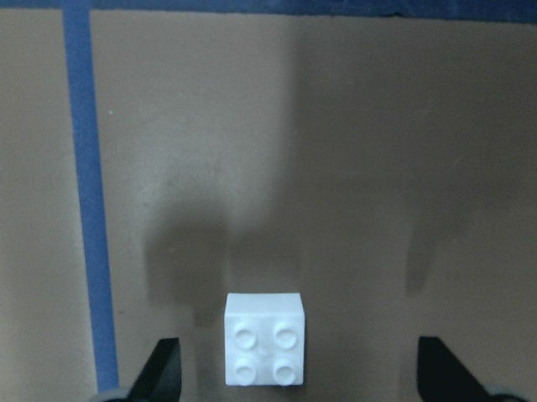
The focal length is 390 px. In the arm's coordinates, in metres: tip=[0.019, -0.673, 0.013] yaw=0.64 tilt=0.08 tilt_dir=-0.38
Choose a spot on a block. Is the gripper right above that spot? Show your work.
Block: pixel (264, 350)
Where the gripper would land: (300, 341)
Offset right in the picture ≈ -0.014 m
Offset up in the picture ≈ -0.004 m
Picture right, in the arm's axes = (cos(yaw), sin(yaw)) = (cos(0.64), sin(0.64)) = (0.802, 0.597)
Picture up, in the arm's axes = (-sin(yaw), cos(yaw)) = (-0.597, 0.802)
Move = offset right × picture right + offset up × picture up = -0.014 × (0.802, 0.597) + (-0.004) × (-0.597, 0.802) = (-0.009, -0.012) m
Goal = tip + move = (0.019, -0.673) + (-0.009, -0.012) = (0.010, -0.685) m
Length of the move = √((-0.009)² + (-0.012)²) = 0.015 m
Lined up (within 0.02 m)? 0.015 < 0.02, so yes
